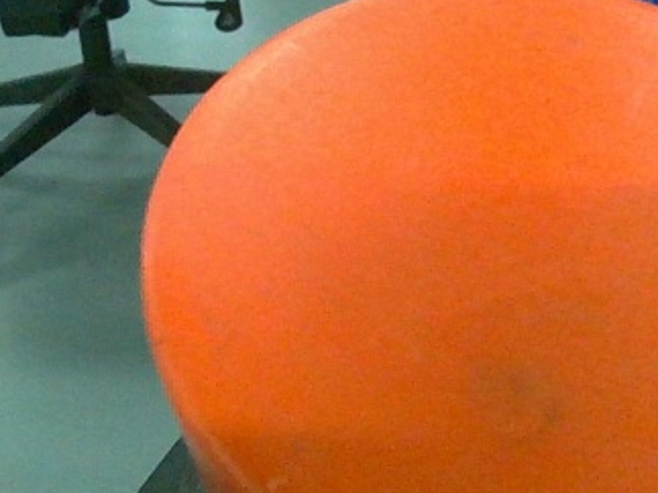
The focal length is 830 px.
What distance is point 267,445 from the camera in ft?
0.203

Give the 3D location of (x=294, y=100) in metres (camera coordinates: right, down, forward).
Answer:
(-0.003, -0.014, 0.076)

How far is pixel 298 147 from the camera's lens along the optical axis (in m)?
0.073

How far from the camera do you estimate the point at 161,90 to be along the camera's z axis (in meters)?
1.455

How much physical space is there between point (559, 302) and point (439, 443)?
0.015 m

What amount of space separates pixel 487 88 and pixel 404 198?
1.4cm

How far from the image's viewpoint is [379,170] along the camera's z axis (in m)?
0.072

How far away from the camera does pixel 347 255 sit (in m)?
0.068

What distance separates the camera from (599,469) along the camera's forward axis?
0.192 ft

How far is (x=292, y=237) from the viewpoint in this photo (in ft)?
0.225

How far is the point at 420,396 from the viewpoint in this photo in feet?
0.204

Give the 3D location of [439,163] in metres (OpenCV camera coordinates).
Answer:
(0.010, -0.007, 0.072)

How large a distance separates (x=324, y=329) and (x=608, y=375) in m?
0.022

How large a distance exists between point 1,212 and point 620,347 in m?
1.359

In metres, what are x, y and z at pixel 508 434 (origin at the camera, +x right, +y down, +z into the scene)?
(0.013, 0.014, 0.060)

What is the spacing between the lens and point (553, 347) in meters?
0.063
